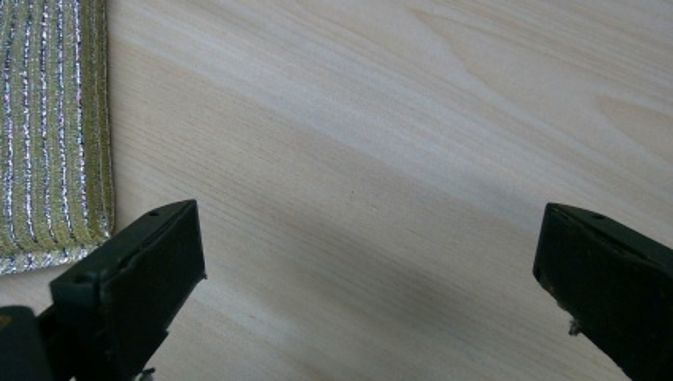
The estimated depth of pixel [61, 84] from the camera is 13.8 cm.
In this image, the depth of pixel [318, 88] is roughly 14.9 cm.
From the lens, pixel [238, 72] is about 15.1 cm away.
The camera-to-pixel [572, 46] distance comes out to 15.1 cm.
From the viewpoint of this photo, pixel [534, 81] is 14.8 cm away.
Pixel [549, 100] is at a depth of 14.6 cm.
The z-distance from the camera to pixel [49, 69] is 14.0 cm.
